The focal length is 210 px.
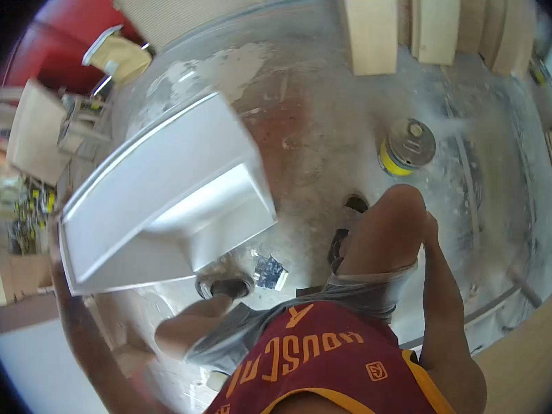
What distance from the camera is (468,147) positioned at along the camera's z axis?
0.636 metres

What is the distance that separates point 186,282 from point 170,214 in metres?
0.446

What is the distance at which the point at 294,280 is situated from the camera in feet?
2.641

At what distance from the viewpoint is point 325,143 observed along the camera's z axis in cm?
79.8

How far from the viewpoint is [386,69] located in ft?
2.196

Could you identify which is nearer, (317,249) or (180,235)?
(180,235)

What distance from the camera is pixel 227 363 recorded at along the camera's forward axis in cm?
40.5

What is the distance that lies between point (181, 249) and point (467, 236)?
44.78 inches

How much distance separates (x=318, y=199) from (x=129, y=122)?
134.5cm

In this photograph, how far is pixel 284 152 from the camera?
834mm

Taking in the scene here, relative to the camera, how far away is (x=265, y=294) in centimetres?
82.1

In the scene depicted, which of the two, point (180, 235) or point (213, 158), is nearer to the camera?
point (213, 158)

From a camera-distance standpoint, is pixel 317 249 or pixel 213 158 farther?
pixel 317 249

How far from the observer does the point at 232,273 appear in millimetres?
867

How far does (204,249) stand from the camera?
744 millimetres

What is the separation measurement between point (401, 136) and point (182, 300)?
1171 millimetres

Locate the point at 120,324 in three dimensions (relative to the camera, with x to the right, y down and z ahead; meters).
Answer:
(-1.225, 0.869, 1.103)

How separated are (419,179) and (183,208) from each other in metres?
0.889

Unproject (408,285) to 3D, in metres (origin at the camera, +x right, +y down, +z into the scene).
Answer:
(0.489, 0.289, 0.637)

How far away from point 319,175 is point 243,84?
0.589 meters

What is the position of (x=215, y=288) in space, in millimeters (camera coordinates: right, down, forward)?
(-242, 317, 772)
